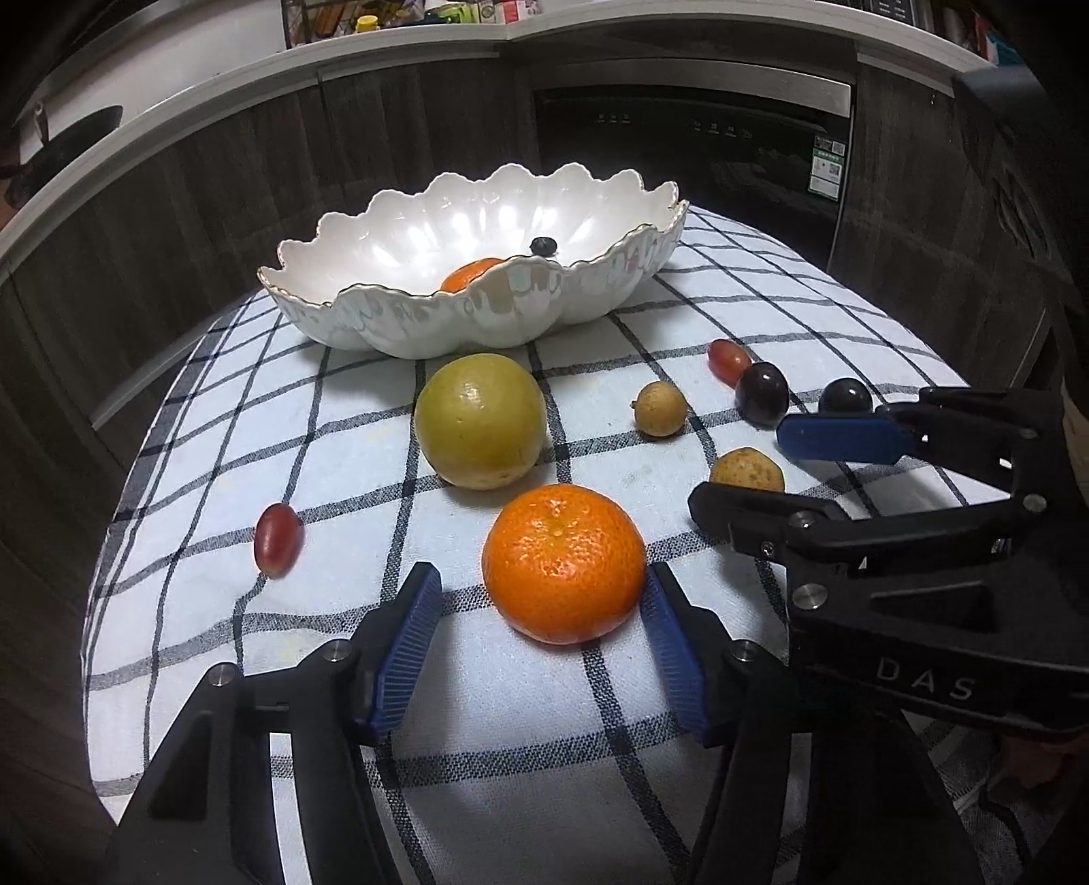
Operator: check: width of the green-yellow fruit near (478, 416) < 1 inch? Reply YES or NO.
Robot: NO
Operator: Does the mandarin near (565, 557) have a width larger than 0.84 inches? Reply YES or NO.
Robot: YES
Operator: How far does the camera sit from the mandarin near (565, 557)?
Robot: It's 3.9 inches away.
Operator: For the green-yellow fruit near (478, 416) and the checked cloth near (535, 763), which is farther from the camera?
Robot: The green-yellow fruit is the more distant one.
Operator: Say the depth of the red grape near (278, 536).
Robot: Close to 5.4 inches.
